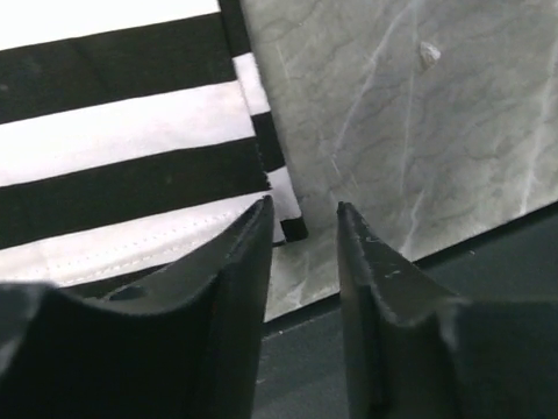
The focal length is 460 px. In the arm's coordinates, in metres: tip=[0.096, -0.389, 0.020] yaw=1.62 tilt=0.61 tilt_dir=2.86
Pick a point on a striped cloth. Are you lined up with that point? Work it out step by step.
Striped cloth: at (113, 129)
Where the gripper would land, going straight down: (300, 200)
Offset right in the picture ≈ -0.058 m
Offset up in the picture ≈ 0.028 m
Picture right, in the arm's axes = (cos(yaw), sin(yaw)) = (cos(1.62), sin(1.62)) = (-0.049, 0.999)
Picture up, in the arm's axes = (-sin(yaw), cos(yaw)) = (-0.999, -0.049)
Move = offset right × picture right + offset up × picture up = -0.058 × (-0.049, 0.999) + 0.028 × (-0.999, -0.049) = (-0.025, -0.059) m
Goal = tip + move = (0.096, -0.389) + (-0.025, -0.059) = (0.071, -0.448) m
Distance to move = √((-0.025)² + (-0.059)²) = 0.064 m
Lined up (within 0.02 m)? 0.064 ≥ 0.02, so no
